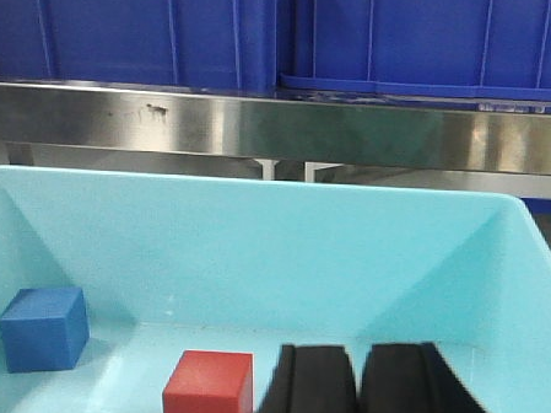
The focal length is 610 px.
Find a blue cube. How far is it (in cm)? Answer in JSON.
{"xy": [43, 325], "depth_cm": 32.7}
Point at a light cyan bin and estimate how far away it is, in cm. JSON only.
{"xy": [182, 263], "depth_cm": 37.2}
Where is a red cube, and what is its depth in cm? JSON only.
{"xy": [206, 393], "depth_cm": 27.2}
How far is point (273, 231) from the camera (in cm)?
36.4
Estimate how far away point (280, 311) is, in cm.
38.1
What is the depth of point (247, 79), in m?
0.642
